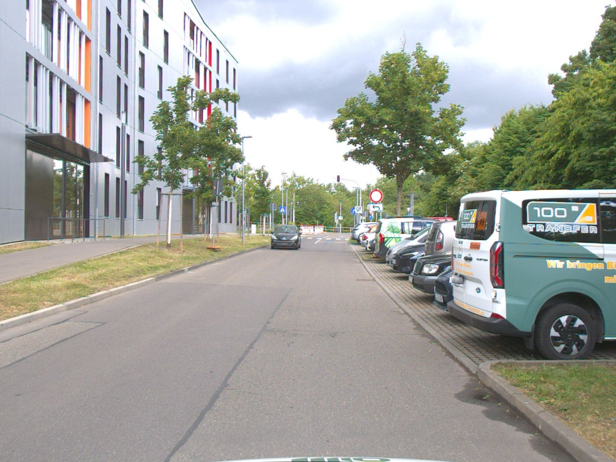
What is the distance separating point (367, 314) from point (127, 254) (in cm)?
1012

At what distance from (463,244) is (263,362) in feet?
10.1

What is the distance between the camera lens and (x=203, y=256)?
23209 millimetres

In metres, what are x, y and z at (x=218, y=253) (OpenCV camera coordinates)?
(-3.79, 0.91, 26.47)

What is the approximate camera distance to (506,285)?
23.3 feet

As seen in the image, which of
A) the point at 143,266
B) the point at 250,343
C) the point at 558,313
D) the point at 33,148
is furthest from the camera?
the point at 33,148

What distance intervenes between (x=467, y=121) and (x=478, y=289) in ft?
70.1

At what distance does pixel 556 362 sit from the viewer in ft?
22.6

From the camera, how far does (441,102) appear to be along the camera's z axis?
93.5 feet

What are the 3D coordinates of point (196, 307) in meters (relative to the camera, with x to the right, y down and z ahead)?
(-2.01, 1.31, 11.18)

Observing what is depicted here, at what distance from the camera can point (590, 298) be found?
24.2 ft

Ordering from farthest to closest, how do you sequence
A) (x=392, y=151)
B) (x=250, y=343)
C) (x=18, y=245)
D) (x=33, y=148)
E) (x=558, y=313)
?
(x=392, y=151) → (x=33, y=148) → (x=18, y=245) → (x=250, y=343) → (x=558, y=313)

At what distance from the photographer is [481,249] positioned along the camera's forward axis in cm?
759

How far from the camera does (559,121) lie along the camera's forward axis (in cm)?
2671

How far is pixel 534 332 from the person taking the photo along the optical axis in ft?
23.3

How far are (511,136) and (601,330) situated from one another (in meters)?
30.9

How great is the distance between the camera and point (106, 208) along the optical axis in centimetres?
3385

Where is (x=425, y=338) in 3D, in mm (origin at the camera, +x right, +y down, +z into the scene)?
(1676, 1467, 8882)

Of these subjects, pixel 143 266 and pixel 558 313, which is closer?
pixel 558 313

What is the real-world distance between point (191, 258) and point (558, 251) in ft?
52.6

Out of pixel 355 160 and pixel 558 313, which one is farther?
pixel 355 160

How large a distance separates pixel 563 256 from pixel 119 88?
33.9m

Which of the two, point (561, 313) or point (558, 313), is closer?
point (561, 313)
